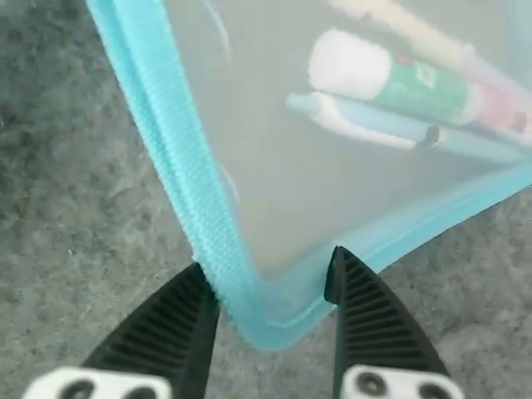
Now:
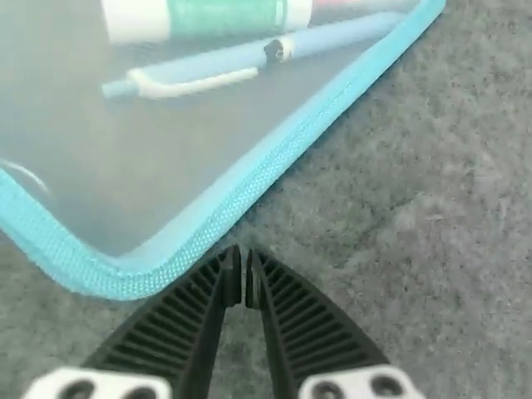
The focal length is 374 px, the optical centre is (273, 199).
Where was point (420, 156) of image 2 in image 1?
[486, 292]
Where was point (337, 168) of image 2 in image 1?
[411, 287]
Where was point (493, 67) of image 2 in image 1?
out of view
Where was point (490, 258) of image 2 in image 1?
[511, 386]
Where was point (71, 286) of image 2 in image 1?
hidden
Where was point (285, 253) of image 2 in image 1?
hidden
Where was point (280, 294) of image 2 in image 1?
on the gripper
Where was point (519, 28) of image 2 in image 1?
out of view
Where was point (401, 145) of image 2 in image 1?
[473, 280]
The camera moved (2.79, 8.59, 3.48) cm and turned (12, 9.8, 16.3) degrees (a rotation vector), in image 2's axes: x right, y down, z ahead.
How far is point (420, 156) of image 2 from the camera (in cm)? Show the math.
Match in image 1: (486, 292)
Lens distortion: small
Without the rotation = (486, 292) rotated by (-12, -9.8, -16.3) degrees = (445, 313)
Parallax in y = 313 - 156 = 157 px
Pixels from centre = 313 - 199 = 114 px
Depth = (focal length · move down - pixels from centre · move ahead) / parallax = (374 · 8.59 - 114 · 3.48) / 157 = (3212.66 - 396.72) / 157 = 2815.94 / 157 = 17.9 cm
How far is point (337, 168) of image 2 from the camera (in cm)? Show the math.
Match in image 1: (411, 287)
Lens distortion: small
Without the rotation = (411, 287) rotated by (-12, -9.8, -16.3) degrees = (379, 332)
Parallax in y = 332 - 168 = 164 px
Pixels from centre = 332 - 199 = 133 px
Depth = (focal length · move down - pixels from centre · move ahead) / parallax = (374 · 8.59 - 133 · 3.48) / 164 = (3212.66 - 462.84) / 164 = 2749.82 / 164 = 16.8 cm
